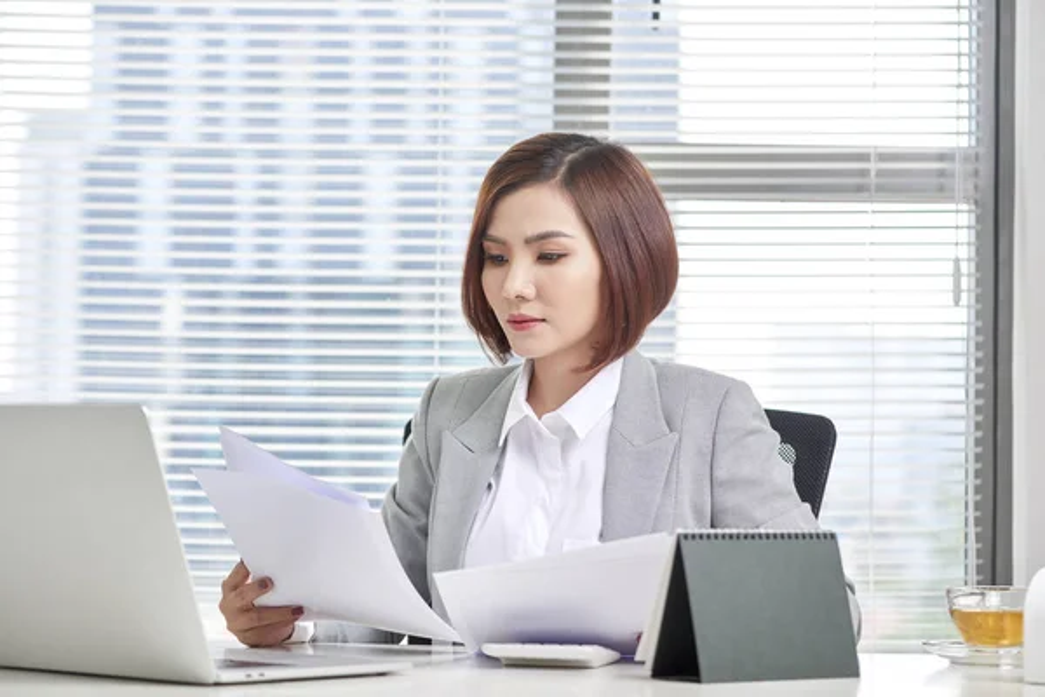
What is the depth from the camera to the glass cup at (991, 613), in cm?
252.2
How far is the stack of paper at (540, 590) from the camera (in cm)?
242.2
